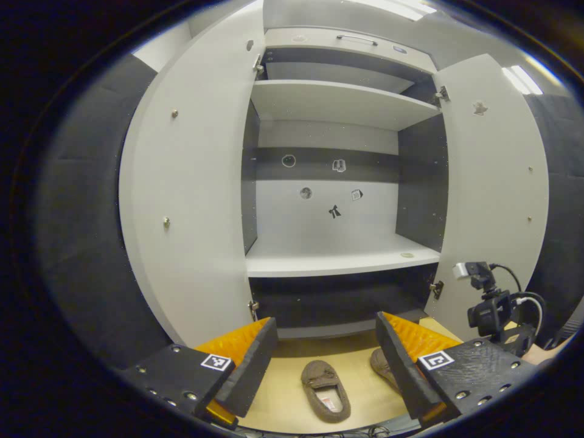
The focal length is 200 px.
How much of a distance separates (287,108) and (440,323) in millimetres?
773

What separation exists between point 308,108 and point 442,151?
0.389 meters

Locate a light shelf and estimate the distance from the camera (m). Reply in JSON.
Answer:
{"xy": [339, 261], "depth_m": 0.377}

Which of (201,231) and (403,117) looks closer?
(201,231)

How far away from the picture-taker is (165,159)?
0.390ft

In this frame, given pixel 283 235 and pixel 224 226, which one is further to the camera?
pixel 283 235

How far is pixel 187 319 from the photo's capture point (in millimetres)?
134

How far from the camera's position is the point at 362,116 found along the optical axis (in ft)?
1.605

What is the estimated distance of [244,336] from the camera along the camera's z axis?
4.20 inches

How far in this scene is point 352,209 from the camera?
23.51 inches

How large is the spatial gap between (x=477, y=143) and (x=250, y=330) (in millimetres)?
501

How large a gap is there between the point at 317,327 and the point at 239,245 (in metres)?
0.304

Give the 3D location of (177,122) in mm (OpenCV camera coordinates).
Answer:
(-98, -88, 120)

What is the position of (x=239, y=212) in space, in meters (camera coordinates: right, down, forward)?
(-0.093, -0.013, 0.334)

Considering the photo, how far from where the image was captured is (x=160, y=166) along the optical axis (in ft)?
0.375

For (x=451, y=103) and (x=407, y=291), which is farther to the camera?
(x=407, y=291)

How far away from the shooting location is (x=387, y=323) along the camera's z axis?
0.107 meters

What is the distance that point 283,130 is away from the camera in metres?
0.559
